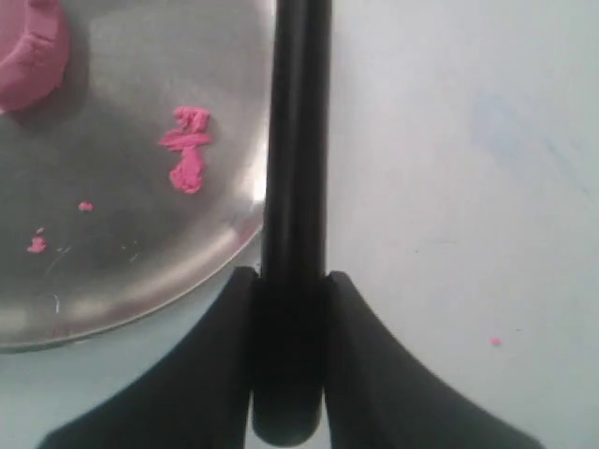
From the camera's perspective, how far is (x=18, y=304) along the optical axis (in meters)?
0.196

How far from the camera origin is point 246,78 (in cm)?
23.8

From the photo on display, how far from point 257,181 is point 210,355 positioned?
0.513 feet

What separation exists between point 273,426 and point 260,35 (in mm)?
194

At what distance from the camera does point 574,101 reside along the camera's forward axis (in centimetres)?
31.8

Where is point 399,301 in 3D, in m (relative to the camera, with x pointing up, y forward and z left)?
(-0.052, 0.256, -0.056)

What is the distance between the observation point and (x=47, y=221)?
20.4 cm

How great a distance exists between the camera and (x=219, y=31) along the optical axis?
0.778 feet

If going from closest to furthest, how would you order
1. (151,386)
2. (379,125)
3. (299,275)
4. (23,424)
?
1. (151,386)
2. (299,275)
3. (23,424)
4. (379,125)

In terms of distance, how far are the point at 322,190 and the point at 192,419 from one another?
65 mm

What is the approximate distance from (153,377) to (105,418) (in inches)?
0.44

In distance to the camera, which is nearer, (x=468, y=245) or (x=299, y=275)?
(x=299, y=275)

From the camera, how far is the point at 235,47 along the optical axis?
238mm

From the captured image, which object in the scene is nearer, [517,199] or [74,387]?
[74,387]

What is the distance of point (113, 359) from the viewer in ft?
0.682

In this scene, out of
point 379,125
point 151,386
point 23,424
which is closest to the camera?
point 151,386

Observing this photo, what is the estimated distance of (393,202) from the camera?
0.263 metres

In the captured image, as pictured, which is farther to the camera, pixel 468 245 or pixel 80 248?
pixel 468 245

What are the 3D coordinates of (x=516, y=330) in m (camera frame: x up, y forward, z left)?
(-0.074, 0.278, -0.130)

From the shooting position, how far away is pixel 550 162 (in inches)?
11.97

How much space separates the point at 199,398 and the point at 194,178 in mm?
166

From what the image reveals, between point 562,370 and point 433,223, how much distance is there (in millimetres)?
123

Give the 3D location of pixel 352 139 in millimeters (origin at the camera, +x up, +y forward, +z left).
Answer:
(38, 260, -30)
